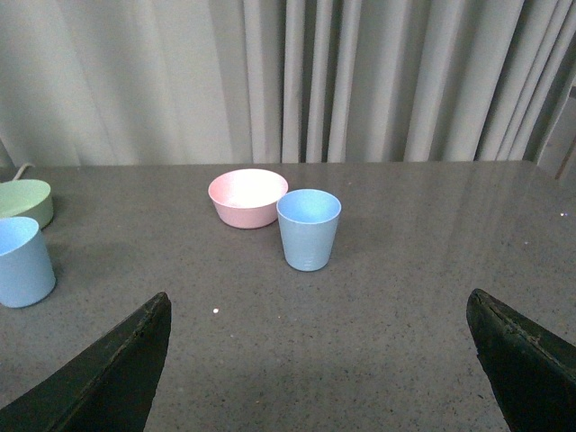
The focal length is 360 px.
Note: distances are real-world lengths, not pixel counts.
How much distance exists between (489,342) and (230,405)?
270 mm

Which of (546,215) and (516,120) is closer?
(546,215)

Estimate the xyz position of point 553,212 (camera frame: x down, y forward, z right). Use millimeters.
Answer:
(-12, 566, 422)

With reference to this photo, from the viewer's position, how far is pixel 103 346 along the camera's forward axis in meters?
0.075

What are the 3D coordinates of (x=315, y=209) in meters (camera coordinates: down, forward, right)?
(-0.014, 0.463, 0.035)

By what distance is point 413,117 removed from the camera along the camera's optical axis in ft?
2.266

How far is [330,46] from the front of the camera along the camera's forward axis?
602mm

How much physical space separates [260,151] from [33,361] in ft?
1.602

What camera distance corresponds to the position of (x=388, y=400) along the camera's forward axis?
1.011 feet

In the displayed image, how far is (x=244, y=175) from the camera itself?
591mm

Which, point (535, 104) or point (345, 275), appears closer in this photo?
point (345, 275)

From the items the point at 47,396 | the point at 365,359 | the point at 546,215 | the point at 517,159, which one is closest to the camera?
the point at 47,396

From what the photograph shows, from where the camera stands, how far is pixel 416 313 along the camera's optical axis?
1.282ft

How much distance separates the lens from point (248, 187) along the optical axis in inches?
23.38

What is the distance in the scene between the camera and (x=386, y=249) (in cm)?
48.7

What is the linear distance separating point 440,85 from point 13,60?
29.54 inches

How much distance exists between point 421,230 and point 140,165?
1.802 feet

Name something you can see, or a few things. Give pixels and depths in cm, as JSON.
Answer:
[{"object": "pink bowl", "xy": [247, 197], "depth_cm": 59.3}]
